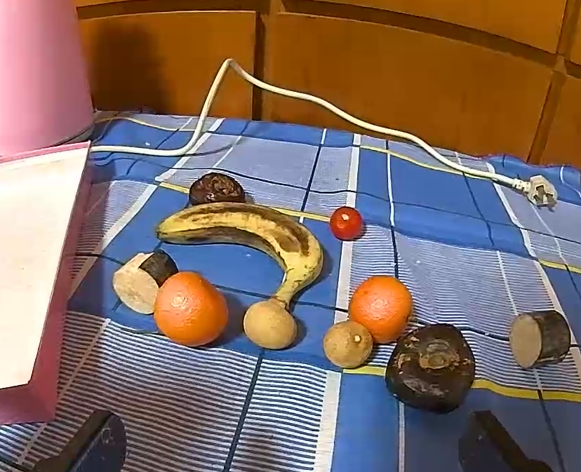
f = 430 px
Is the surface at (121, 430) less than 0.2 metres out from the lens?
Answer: yes
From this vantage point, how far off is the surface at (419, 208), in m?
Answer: around 0.387 metres
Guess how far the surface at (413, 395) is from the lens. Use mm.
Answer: around 197 millimetres
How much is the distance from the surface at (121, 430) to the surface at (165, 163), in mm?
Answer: around 354 millimetres
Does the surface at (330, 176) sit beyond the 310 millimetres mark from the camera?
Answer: yes
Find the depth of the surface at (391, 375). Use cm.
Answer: around 20.9 centimetres
